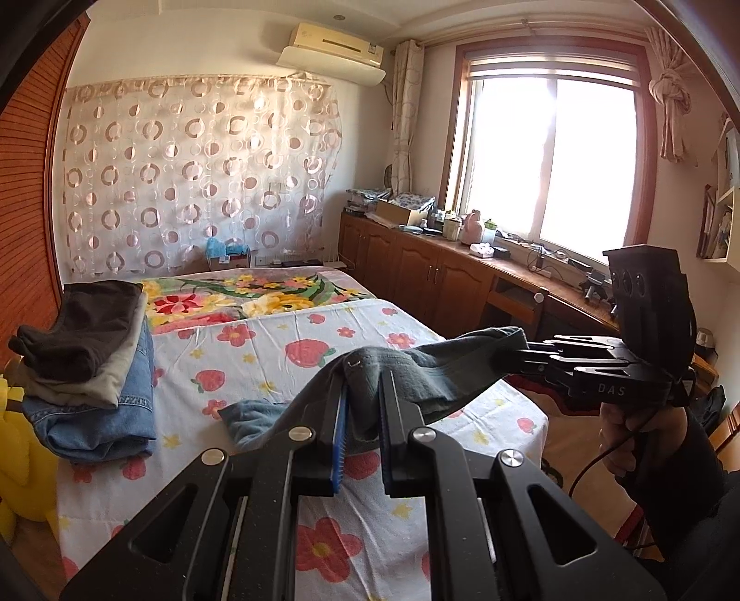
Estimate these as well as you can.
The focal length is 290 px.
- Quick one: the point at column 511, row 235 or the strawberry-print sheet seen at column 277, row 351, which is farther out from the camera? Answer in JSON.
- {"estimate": "point at column 511, row 235"}
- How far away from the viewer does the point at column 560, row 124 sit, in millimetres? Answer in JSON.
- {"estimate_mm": 1134}
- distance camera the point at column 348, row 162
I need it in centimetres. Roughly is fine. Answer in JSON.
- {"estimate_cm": 209}
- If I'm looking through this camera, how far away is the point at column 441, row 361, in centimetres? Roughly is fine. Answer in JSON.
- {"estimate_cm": 17}
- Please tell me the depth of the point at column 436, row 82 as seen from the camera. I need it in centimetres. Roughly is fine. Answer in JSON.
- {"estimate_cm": 162}
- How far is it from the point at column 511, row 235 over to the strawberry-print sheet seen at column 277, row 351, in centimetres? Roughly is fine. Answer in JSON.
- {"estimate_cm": 168}
